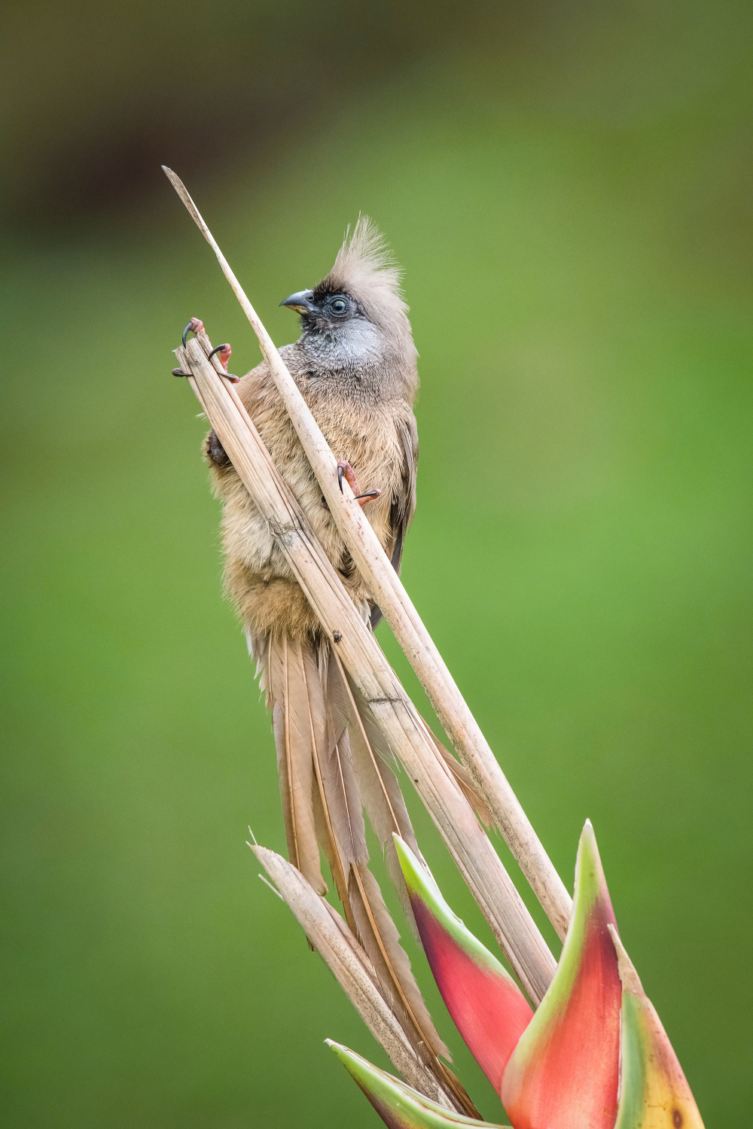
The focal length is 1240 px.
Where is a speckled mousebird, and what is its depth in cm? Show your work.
Location: (279, 616)
Edges: (347, 237), (434, 1070)
Size in the image = √((434 - 347)² + (1070 - 237)²) = 838 px
Actual size ≈ 34.9 cm
Distance = focal length · actual size / size in the image = 1240 · 34.9 / 838 = 51.6 cm
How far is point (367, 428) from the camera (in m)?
0.545
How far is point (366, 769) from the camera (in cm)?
42.7
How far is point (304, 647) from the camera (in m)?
0.502
